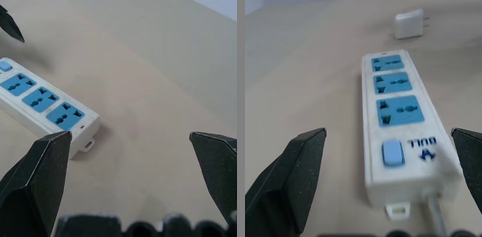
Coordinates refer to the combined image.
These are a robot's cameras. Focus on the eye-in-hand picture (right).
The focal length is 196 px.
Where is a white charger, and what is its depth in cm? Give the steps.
Pixel: (410, 25)
Edge pixels: (394, 26), (423, 22)
Size in pixels = sqrt((423 - 394)^2 + (26 - 22)^2) = 29 px
Actual size ≈ 4.8 cm
Depth = focal length * actual size / size in pixels = 196 * 4.8 / 29 = 32.4 cm
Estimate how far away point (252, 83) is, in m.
0.297
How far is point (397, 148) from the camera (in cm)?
12.0
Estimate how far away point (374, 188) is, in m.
0.112
